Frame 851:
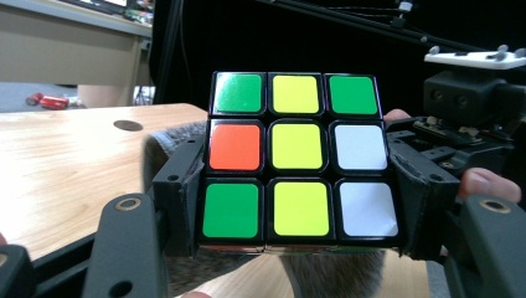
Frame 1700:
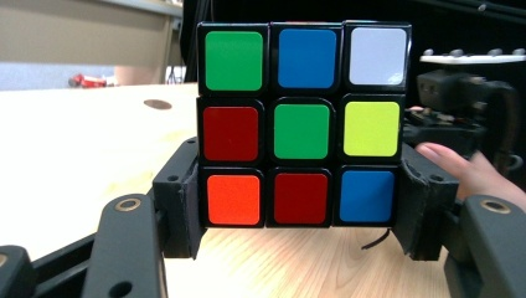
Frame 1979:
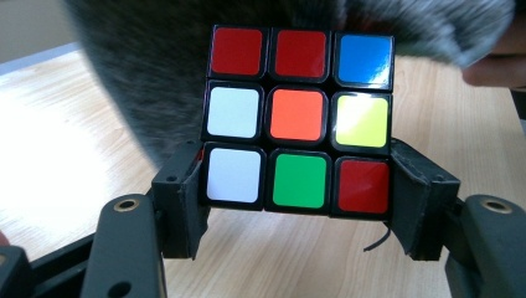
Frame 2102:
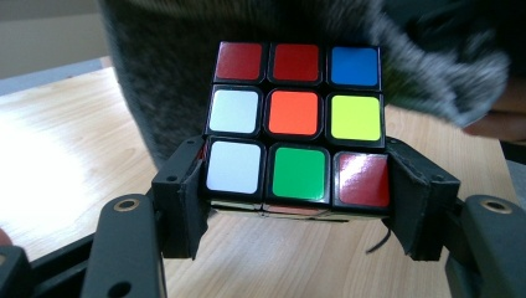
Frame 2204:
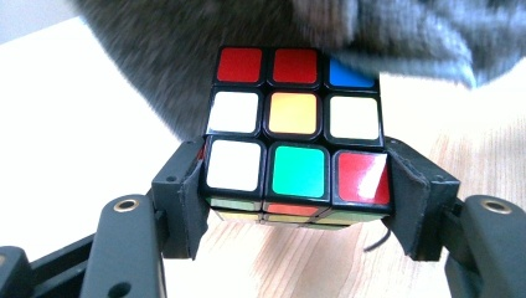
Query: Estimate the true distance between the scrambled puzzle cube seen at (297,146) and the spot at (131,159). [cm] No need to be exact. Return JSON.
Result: {"result_cm": 18}
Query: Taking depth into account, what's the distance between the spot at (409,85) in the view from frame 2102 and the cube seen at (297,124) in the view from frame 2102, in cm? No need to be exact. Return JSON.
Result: {"result_cm": 5}
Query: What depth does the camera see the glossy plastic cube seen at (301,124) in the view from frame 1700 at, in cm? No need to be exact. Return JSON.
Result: {"result_cm": 8}
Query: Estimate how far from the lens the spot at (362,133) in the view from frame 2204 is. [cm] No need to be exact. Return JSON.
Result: {"result_cm": 9}
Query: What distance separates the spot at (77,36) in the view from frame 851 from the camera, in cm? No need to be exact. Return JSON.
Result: {"result_cm": 144}
